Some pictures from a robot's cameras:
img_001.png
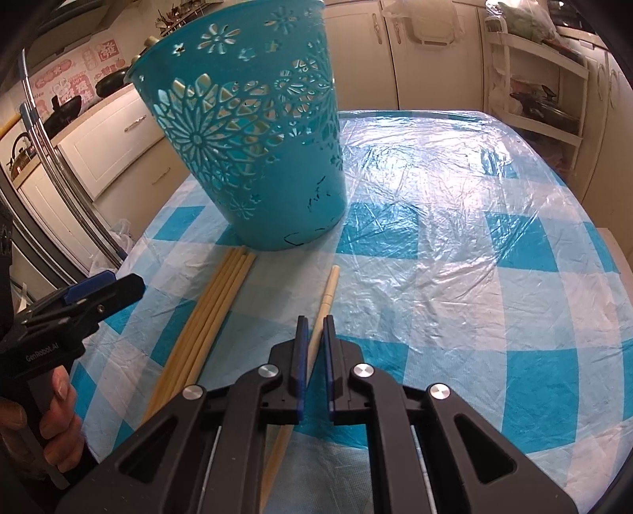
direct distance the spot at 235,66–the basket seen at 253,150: 5cm.
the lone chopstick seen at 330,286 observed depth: 15cm.
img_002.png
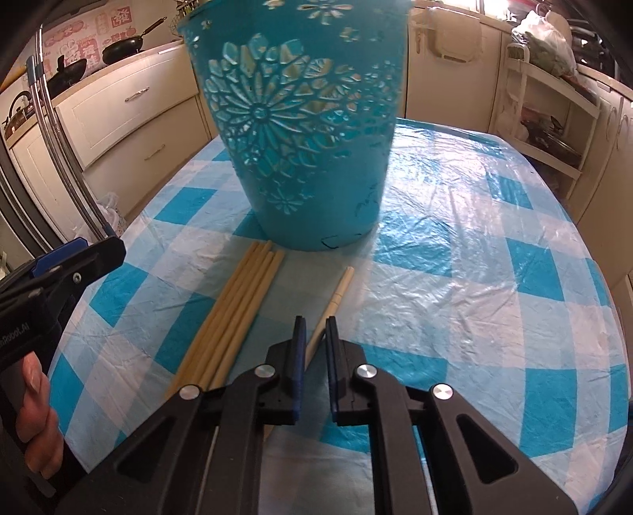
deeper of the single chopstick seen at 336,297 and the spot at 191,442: The single chopstick seen at 336,297.
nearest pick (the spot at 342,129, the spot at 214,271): The spot at 342,129.
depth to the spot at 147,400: 10cm.
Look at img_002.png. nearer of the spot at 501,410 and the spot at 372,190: The spot at 501,410.
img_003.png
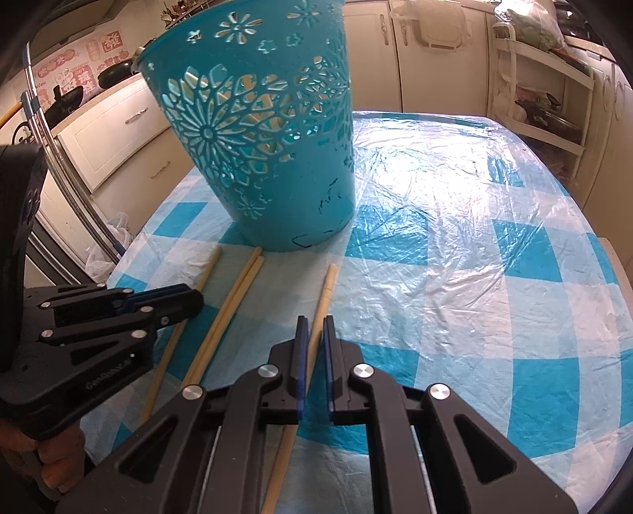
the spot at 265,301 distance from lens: 15cm.
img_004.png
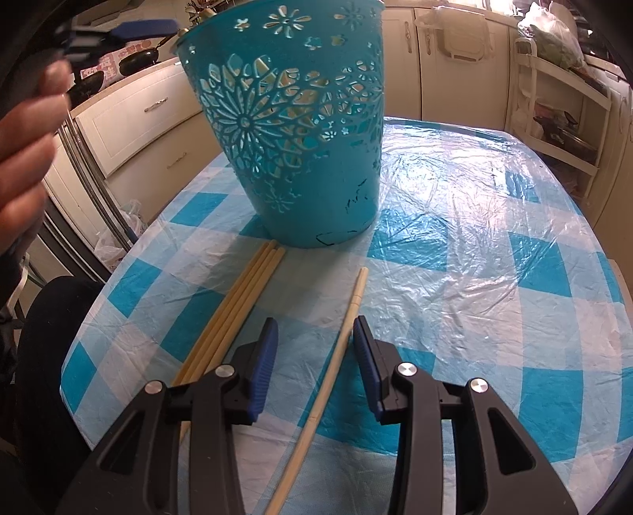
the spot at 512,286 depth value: 12cm.
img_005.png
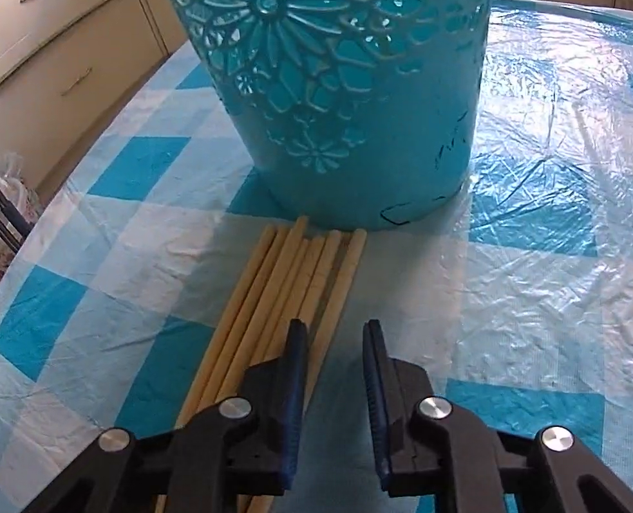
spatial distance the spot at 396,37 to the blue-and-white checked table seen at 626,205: 13cm.
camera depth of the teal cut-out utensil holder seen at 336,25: 9cm.
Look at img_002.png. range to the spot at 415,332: 12cm.
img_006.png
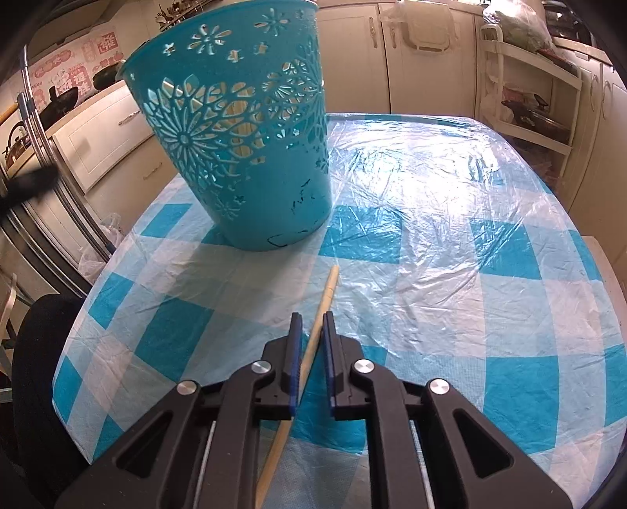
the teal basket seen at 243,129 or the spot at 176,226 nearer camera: The teal basket seen at 243,129.
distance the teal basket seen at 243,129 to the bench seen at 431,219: 14cm.
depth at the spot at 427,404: 6cm.
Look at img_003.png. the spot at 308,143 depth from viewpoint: 11cm.
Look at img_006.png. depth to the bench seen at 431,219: 17cm.
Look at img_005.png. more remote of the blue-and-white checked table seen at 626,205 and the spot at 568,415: The blue-and-white checked table seen at 626,205.
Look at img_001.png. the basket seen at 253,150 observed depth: 11cm.
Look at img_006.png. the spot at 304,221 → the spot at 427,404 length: 14cm.
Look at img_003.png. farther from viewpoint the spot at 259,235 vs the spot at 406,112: The spot at 406,112.
